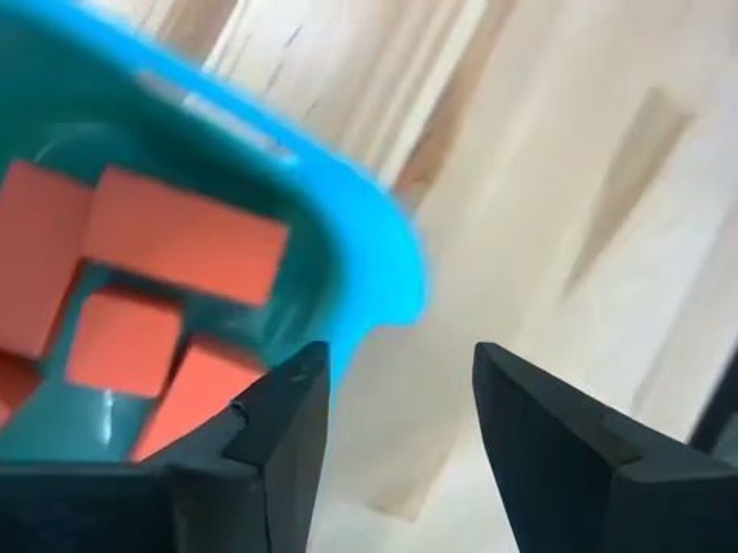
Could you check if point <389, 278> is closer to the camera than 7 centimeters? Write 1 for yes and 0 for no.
0
